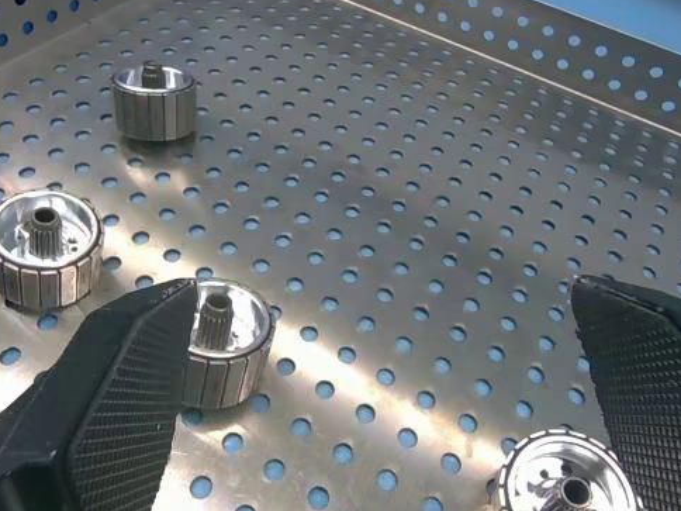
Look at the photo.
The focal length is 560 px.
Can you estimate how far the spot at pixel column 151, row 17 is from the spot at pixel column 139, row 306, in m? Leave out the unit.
0.325
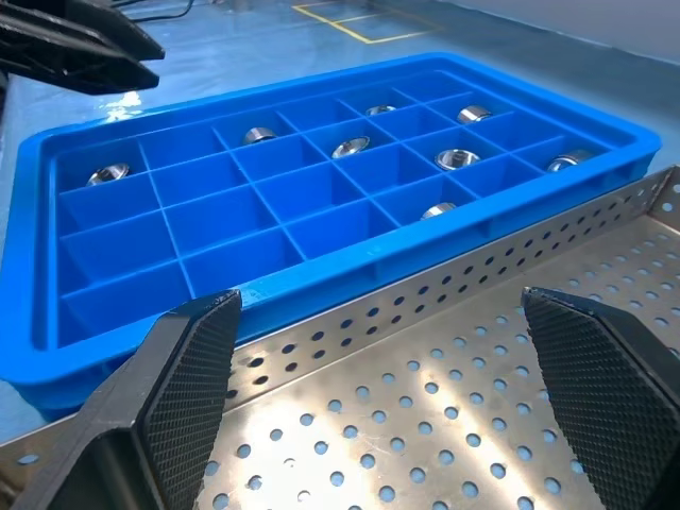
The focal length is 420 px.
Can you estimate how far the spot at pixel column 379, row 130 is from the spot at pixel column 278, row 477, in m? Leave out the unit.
0.260
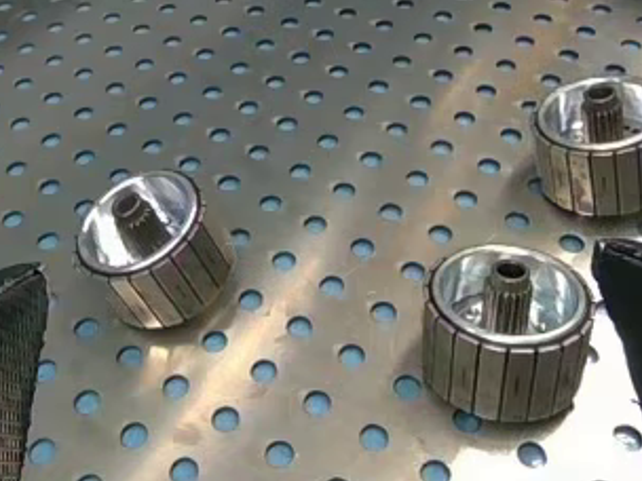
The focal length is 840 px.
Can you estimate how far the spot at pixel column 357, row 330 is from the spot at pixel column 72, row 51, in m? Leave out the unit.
0.154
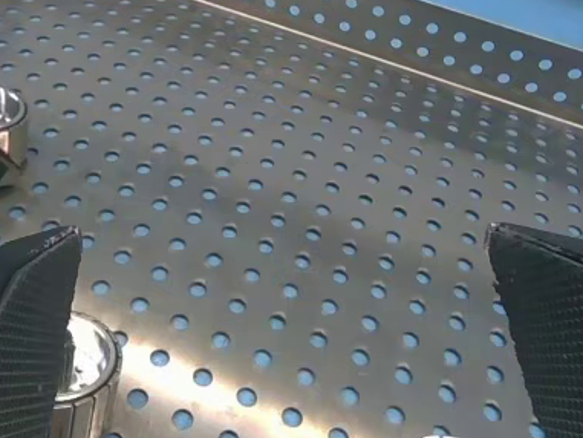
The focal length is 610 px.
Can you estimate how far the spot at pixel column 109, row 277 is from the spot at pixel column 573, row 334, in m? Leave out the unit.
0.201
